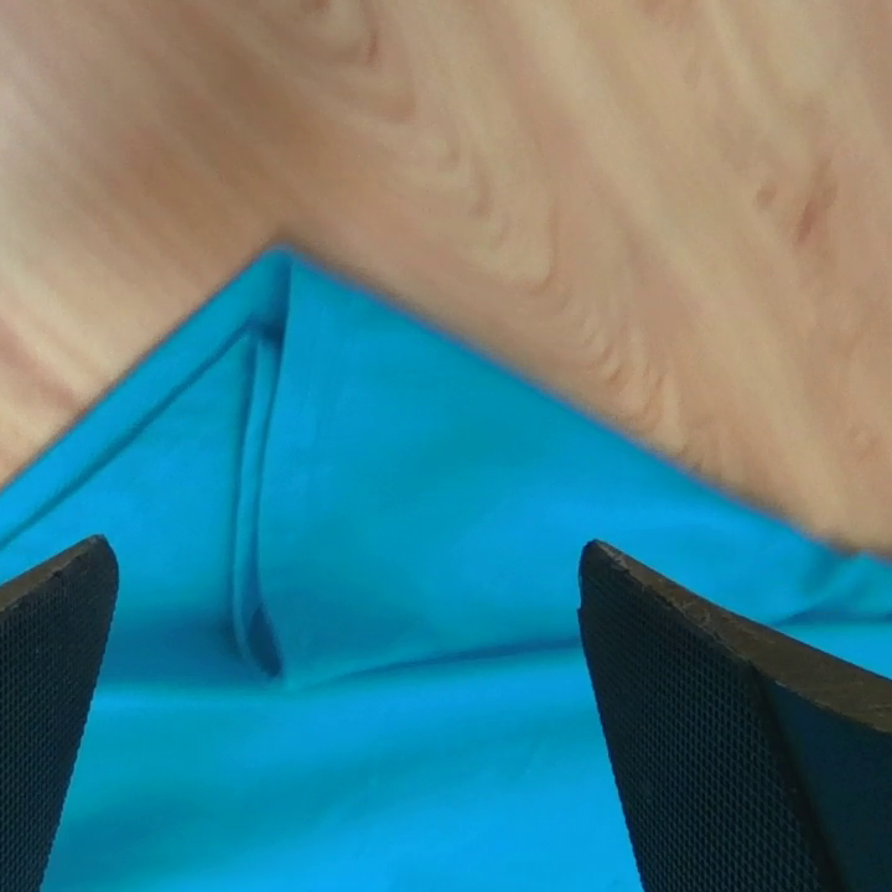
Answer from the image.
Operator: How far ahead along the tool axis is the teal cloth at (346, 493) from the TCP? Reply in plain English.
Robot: In the pointing direction, the distance still to close between the jaws and the teal cloth at (346, 493) is 7.6 centimetres.
